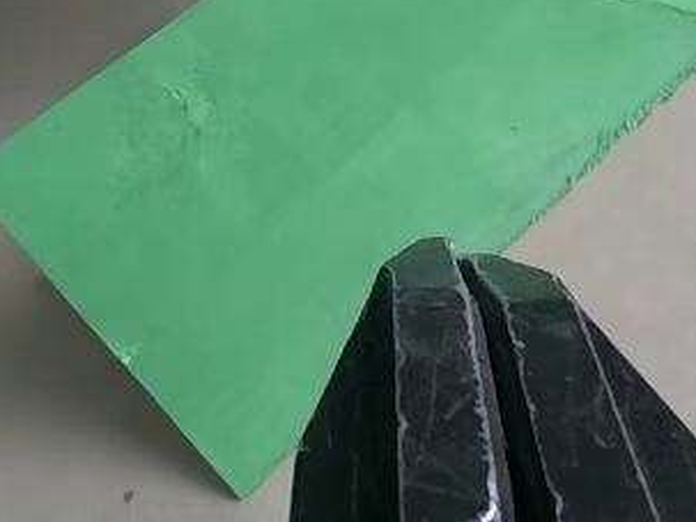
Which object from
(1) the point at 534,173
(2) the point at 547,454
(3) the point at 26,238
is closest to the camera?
(2) the point at 547,454

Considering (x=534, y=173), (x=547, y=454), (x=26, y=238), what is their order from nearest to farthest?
(x=547, y=454) < (x=26, y=238) < (x=534, y=173)

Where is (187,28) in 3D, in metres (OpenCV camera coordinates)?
(-0.027, -0.039, 0.149)

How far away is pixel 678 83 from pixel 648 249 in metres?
0.039

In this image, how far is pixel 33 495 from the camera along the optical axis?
0.178 metres

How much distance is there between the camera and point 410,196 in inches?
6.11

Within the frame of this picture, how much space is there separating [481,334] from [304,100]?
8.3 cm

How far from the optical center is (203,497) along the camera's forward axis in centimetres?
17.0

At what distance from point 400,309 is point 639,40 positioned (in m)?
0.121

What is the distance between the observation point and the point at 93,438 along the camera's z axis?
0.596 feet

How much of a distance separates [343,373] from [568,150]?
109 mm

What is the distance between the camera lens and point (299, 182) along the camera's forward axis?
0.493 ft

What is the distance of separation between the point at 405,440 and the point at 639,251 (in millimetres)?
121

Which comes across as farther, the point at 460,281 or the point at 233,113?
the point at 233,113

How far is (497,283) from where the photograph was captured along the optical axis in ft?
0.267

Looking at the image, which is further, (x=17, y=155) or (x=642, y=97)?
(x=642, y=97)

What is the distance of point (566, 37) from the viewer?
0.166 meters

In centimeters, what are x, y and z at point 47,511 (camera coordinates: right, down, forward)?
(-5.5, 4.6, 17.5)

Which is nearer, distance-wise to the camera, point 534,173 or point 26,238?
point 26,238

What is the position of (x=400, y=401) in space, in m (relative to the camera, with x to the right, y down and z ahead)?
(0.004, 0.010, 0.068)

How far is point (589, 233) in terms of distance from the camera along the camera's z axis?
17.8cm

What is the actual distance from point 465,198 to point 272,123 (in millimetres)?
37

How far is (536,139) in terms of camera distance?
0.545 feet
